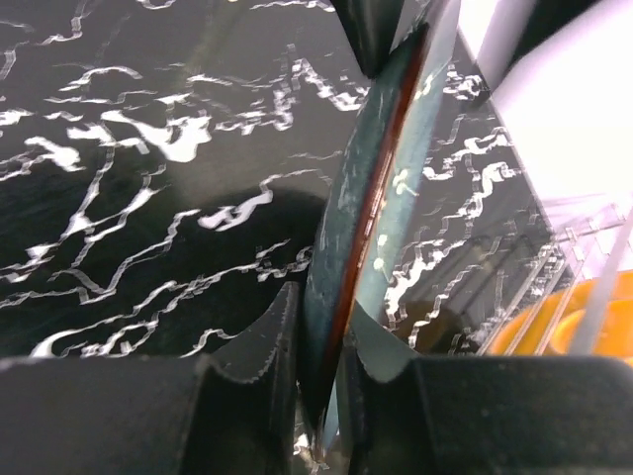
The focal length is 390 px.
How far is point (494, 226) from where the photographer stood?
418mm

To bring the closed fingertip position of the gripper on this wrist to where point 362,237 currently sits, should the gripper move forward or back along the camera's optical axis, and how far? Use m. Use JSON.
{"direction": "back", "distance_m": 0.049}

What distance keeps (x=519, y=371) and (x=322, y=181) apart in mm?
257

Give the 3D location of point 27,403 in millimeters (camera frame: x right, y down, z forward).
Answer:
(-24, 13, 31)

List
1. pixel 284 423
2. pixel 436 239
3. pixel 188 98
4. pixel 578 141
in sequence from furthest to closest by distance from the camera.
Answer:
pixel 578 141, pixel 436 239, pixel 188 98, pixel 284 423

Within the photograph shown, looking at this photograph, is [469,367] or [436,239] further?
[436,239]

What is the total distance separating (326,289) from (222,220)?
0.139m

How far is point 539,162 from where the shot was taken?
48.4 centimetres

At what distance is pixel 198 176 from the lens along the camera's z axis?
22.6cm

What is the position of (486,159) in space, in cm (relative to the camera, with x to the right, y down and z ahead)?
(19.0, -9.4, 44.2)

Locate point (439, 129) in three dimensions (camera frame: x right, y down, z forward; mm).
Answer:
(123, -116, 397)

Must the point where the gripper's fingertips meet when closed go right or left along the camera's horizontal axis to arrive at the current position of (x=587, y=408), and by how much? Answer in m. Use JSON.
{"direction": "right", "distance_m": 0.023}

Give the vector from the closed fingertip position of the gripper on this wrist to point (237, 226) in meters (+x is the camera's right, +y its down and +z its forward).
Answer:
(-0.048, -0.029, 0.085)

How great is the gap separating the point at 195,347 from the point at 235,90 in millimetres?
165

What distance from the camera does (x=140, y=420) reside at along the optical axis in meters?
0.030

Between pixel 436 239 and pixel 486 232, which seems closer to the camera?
pixel 436 239

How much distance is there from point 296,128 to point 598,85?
13.89 inches

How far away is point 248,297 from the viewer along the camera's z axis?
0.228m

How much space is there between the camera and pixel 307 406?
4.28 inches

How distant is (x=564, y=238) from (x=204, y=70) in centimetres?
47.8

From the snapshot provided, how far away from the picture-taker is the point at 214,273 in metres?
0.219

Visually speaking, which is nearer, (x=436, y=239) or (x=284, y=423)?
(x=284, y=423)

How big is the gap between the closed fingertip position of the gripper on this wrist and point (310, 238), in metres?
0.118

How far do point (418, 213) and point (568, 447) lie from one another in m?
0.325

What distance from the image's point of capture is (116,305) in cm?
18.6

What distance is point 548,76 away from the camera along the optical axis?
0.438 meters

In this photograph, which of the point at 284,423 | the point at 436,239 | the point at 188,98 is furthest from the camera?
the point at 436,239
